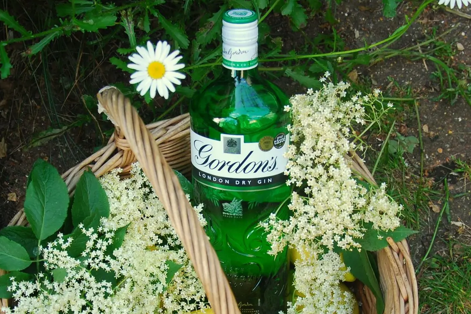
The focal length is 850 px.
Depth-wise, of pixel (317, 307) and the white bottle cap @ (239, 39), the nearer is the white bottle cap @ (239, 39).
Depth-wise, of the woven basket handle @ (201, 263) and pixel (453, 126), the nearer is the woven basket handle @ (201, 263).
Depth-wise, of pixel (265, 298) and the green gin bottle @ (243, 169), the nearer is the green gin bottle @ (243, 169).
